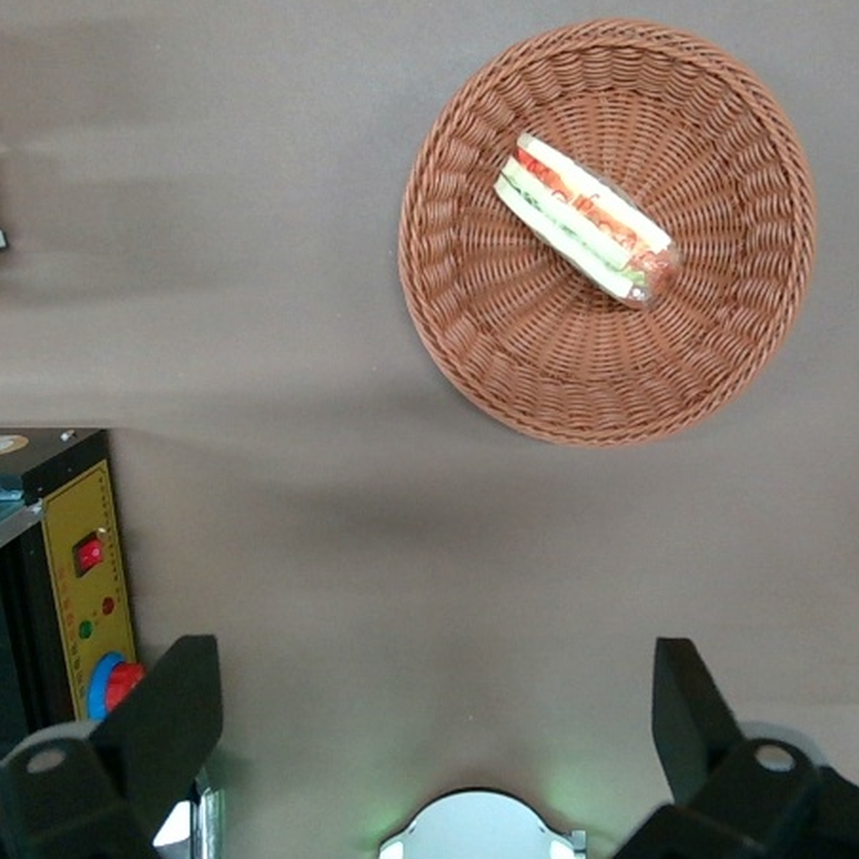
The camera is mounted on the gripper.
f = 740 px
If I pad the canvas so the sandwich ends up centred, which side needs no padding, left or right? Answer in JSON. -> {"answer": "left"}
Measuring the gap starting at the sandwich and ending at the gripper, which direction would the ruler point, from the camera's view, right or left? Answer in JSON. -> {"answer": "left"}
